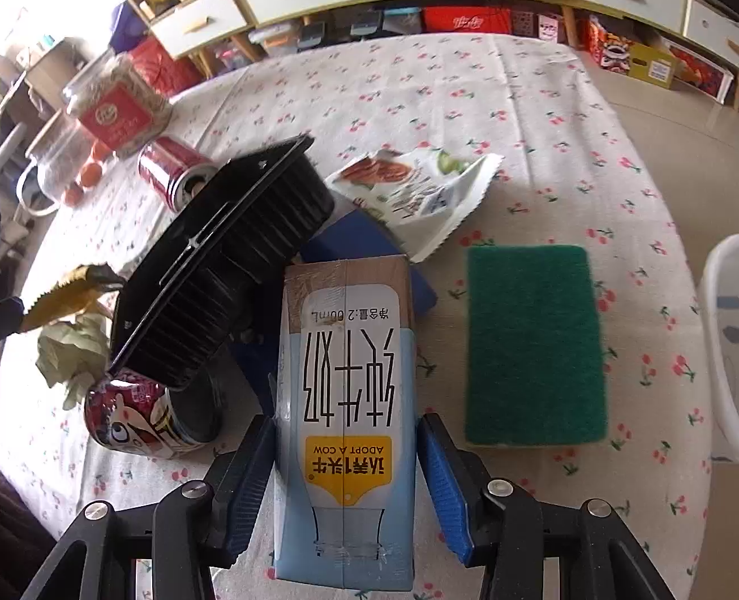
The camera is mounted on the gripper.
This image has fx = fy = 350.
Input: What's the distance from my viewpoint to the milk carton at pixel column 346, row 417?
A) 0.10 m
B) 0.20 m
Output: A
Input: I want the depth gap: how far behind the point at column 122, row 352 is the point at column 196, row 189?
A) 0.13 m
B) 0.06 m
Output: A
Input: What's the camera depth reading for the point at column 587, row 255?
A) 0.13 m
B) 0.06 m
Output: A
Input: So how far away from us is the point at column 291, row 428 in this picture?
A) 0.15 m
B) 0.10 m
Output: B
Input: Next: depth of the point at column 194, row 233 minus depth of the point at column 314, row 415.
A) 0.12 m
B) 0.18 m
C) 0.05 m
D) 0.08 m
Output: D
Input: Please tell me the depth of the point at column 451, row 487 as seen from the camera.
A) 0.08 m
B) 0.04 m
C) 0.14 m
D) 0.02 m
Output: A
Input: Straight-line distance, the milk carton at pixel column 346, row 417 to the point at column 122, row 352?
A) 0.06 m
B) 0.13 m
C) 0.20 m
D) 0.08 m
Output: D
